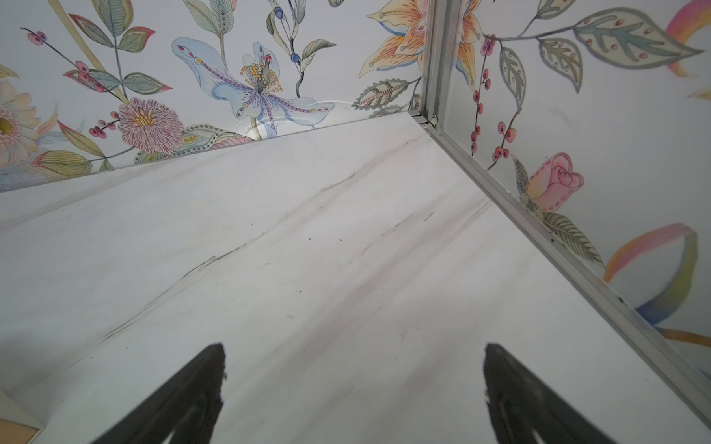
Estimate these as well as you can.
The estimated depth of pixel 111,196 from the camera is 34.5 cm.
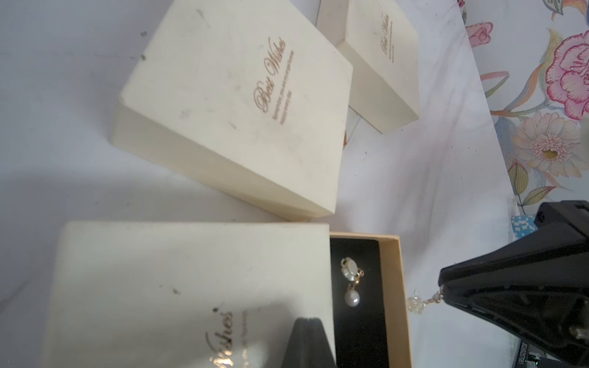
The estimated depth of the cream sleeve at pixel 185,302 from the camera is 7.2 cm.
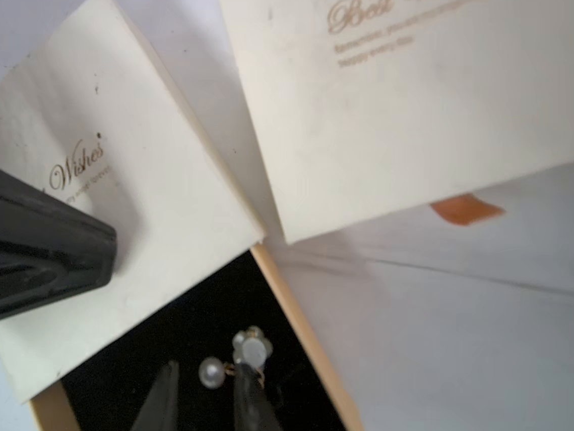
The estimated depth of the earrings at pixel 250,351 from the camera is 10.1 cm.
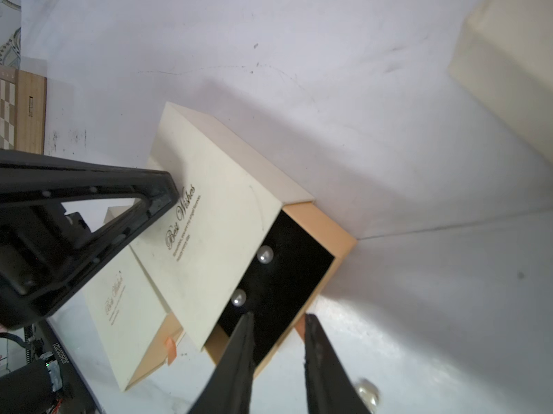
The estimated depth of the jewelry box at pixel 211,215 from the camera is 11.5 cm.
